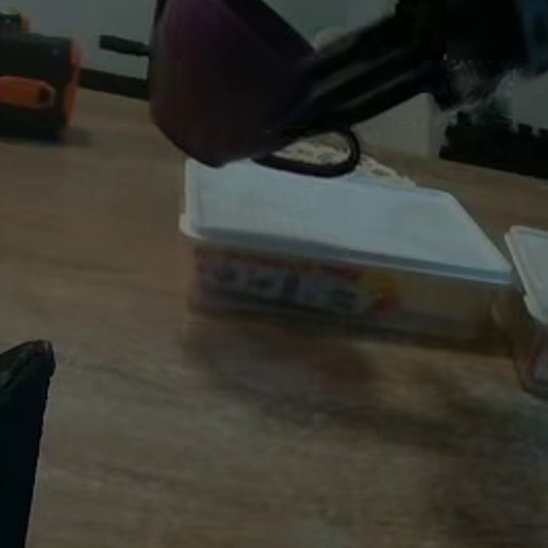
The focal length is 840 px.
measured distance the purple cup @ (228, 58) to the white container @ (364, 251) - 5.8 inches
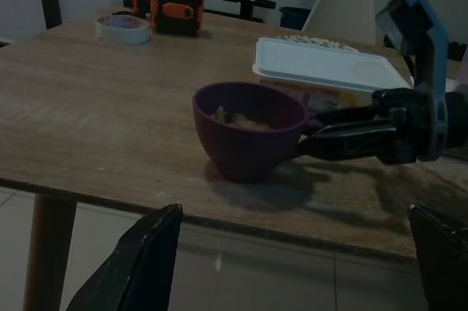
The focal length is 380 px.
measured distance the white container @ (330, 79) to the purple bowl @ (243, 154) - 7.6 inches
